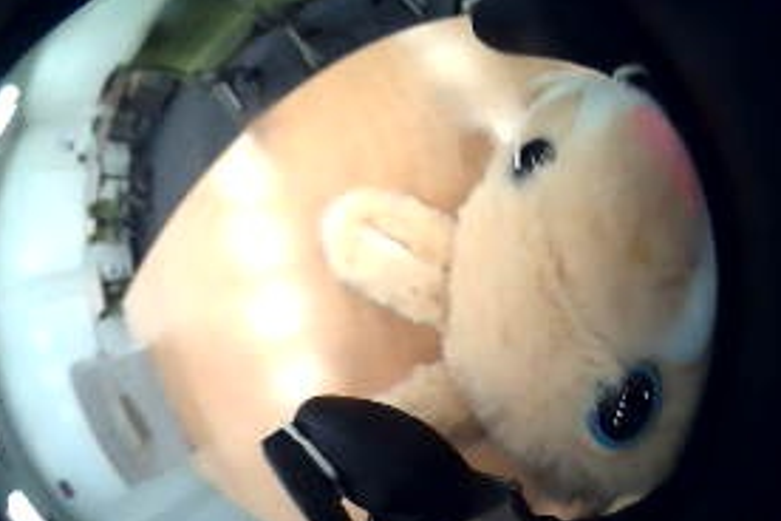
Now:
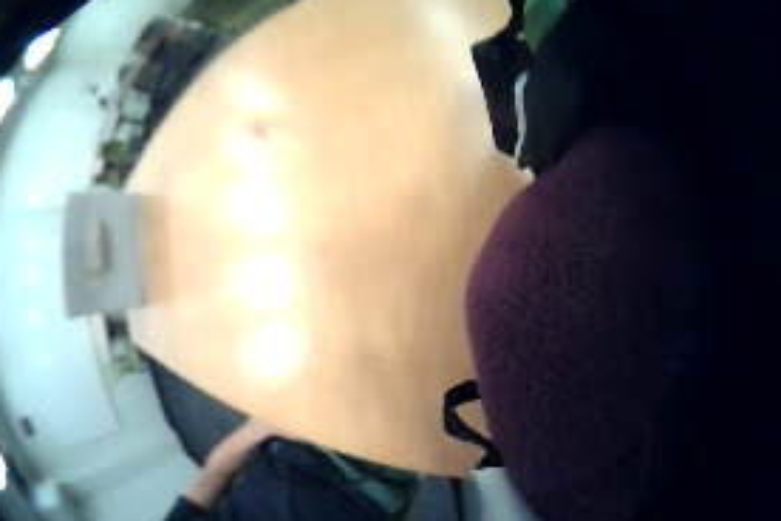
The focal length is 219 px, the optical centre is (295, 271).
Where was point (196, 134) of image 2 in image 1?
[206, 344]
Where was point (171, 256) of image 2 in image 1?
[219, 447]
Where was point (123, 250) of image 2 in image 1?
[154, 413]
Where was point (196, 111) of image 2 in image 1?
[192, 301]
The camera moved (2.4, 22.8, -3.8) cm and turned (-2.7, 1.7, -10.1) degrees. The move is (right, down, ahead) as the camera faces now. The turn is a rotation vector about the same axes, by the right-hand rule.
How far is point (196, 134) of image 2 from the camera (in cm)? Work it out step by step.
In image 1: (206, 344)
Lens distortion: too large to triangulate
Depth by eye: about 24.4 cm
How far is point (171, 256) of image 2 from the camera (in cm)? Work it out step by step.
In image 1: (219, 447)
Lens distortion: too large to triangulate
Depth by eye: about 28.3 cm
